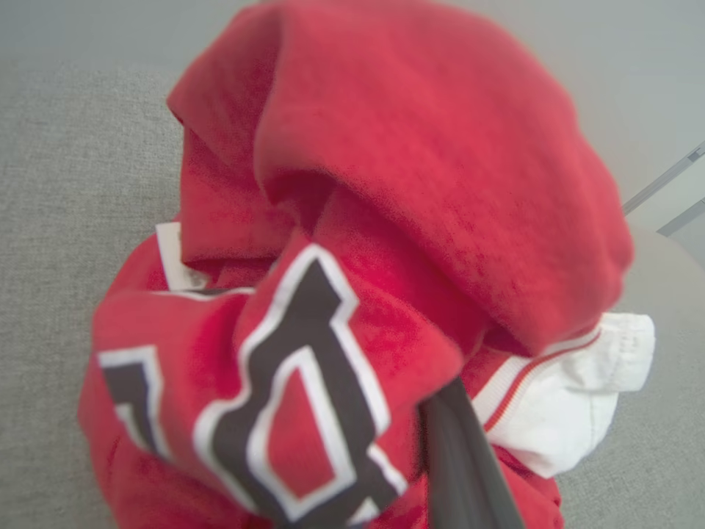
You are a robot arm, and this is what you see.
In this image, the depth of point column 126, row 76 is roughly 211 mm.
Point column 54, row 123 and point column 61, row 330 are 108 mm apart.
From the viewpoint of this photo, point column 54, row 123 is 170 mm away.
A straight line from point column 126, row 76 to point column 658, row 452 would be 368 mm long.
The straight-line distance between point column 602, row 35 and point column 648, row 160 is 297 mm.
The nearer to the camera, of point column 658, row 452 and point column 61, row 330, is point column 61, row 330.
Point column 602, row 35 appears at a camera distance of 510 mm.
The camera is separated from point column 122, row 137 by 176 mm.
